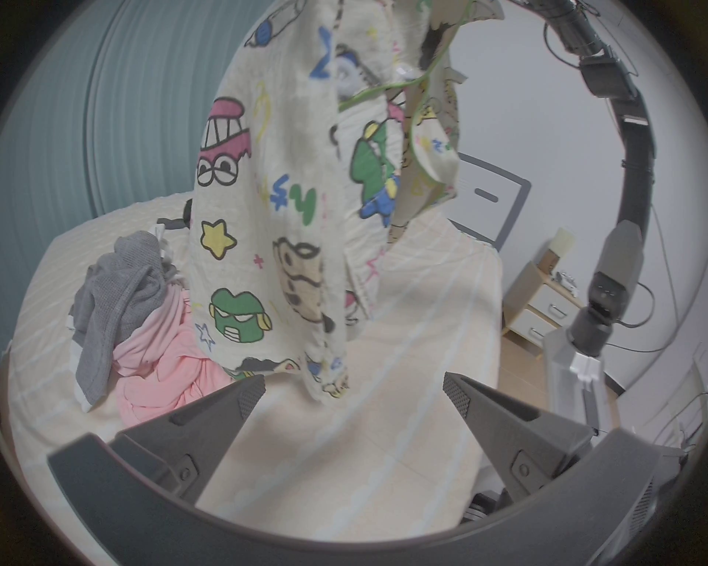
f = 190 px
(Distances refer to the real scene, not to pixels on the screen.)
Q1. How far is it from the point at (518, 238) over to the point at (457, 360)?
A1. 1109 mm

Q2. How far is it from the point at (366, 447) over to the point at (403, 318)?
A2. 237 mm

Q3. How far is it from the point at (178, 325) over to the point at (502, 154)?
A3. 1484 mm

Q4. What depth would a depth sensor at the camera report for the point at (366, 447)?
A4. 178 mm

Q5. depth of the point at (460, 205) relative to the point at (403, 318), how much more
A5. 696 mm

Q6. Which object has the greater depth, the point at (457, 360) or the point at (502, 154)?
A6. the point at (502, 154)

